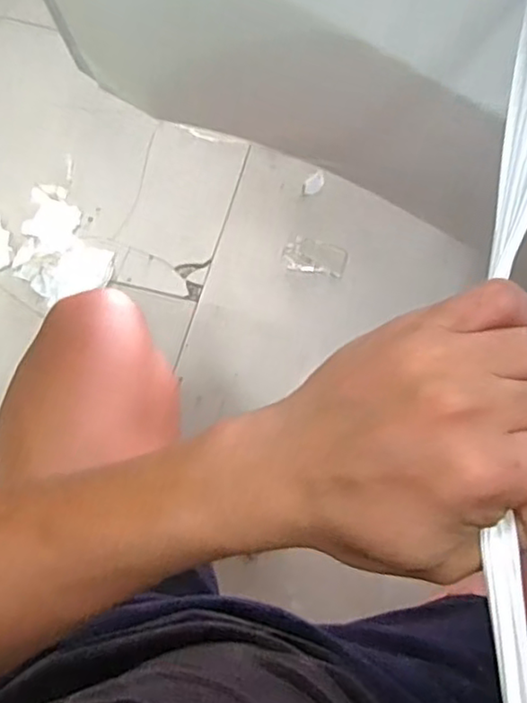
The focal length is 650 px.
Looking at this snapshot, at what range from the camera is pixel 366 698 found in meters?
0.485

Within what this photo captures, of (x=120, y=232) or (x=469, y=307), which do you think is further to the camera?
(x=120, y=232)

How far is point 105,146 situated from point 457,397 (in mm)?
1186

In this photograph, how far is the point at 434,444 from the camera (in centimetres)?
20.2

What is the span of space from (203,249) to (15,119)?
47.2cm

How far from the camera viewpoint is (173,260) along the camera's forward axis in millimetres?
1119

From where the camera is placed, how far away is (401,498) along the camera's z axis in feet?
0.685

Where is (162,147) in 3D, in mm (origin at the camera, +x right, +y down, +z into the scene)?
(-197, -401, 1266)

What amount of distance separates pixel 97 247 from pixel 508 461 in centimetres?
99.9

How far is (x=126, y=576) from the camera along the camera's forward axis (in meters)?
0.269

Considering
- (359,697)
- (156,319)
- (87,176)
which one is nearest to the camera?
(359,697)

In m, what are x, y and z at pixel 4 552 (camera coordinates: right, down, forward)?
(-0.108, 0.083, 0.278)

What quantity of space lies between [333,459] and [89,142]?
1175 mm

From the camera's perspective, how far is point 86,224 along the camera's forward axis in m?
1.138

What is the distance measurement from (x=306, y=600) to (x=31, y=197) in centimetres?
81.0

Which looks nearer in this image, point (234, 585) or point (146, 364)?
point (146, 364)

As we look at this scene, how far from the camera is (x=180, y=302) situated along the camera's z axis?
1.073 meters

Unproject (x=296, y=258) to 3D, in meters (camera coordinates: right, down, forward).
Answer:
(0.060, -0.166, 1.136)

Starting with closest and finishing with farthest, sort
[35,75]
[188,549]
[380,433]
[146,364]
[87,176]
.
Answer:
1. [380,433]
2. [188,549]
3. [146,364]
4. [87,176]
5. [35,75]

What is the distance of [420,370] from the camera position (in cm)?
21.5

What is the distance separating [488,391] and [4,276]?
99.6cm

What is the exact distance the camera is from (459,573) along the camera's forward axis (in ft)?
0.727

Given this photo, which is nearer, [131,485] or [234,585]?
[131,485]
